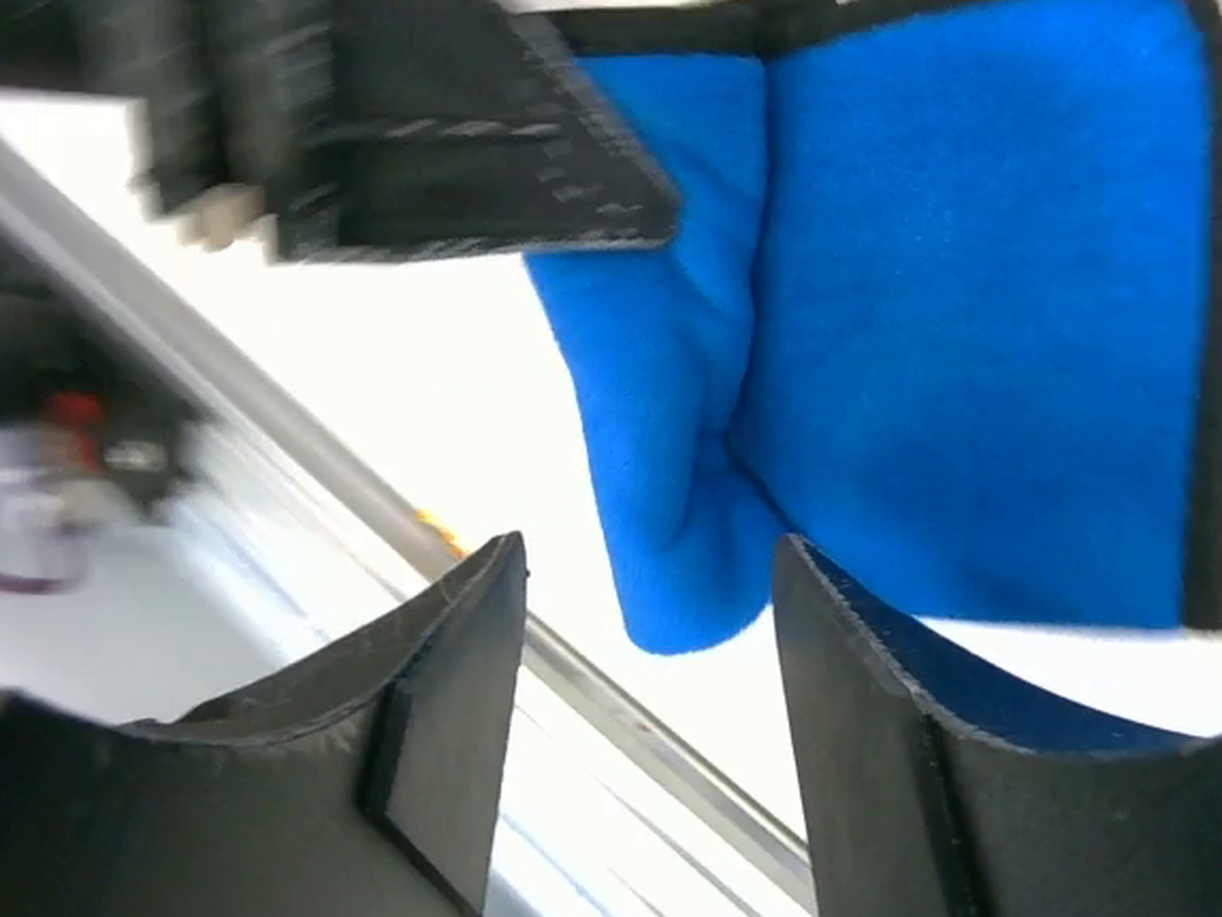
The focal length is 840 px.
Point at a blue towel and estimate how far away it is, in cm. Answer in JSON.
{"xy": [909, 344], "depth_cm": 19.6}
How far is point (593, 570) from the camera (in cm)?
26.3
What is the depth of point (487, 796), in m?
0.117
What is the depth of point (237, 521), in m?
0.342
